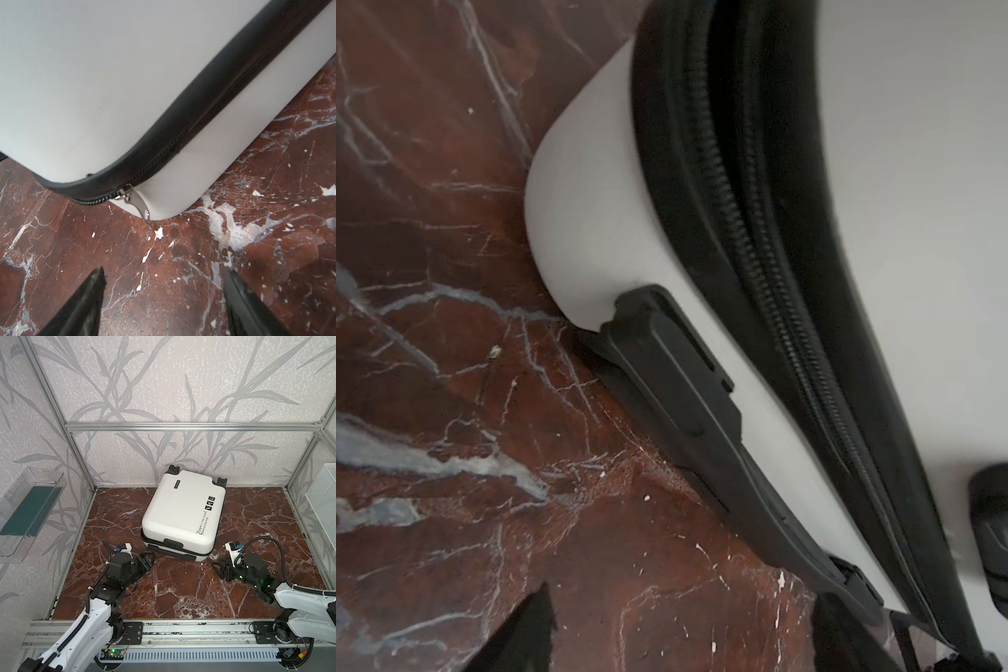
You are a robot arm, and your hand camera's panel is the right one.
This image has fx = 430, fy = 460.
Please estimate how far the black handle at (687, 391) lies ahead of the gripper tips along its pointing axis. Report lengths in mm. Around 51 mm forward.
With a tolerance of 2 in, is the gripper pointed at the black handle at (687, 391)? yes
